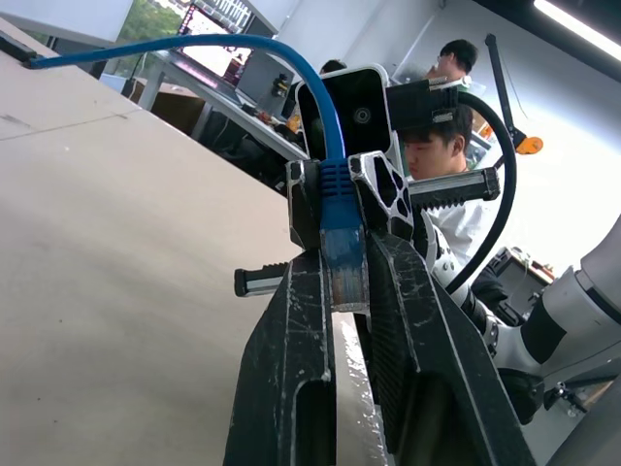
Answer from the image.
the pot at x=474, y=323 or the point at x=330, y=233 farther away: Can't see any pot
person pixel: x=451, y=146
the point at x=542, y=306 depth (from camera) (centimetres): 30.7
